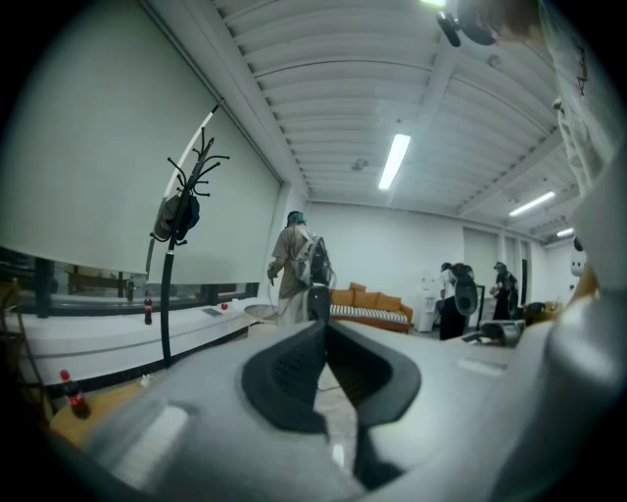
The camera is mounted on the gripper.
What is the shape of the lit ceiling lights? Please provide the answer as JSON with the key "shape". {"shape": "long rectangle"}
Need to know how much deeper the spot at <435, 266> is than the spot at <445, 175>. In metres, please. 0.85 metres
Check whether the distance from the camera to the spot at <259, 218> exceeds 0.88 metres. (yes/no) yes
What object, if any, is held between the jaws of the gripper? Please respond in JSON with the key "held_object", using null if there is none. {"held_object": null}
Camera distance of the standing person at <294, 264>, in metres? 1.24 metres
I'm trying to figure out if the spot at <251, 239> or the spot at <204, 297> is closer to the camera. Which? the spot at <204, 297>
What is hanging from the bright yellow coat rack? The coat rack is black; a dark cap hangs there.
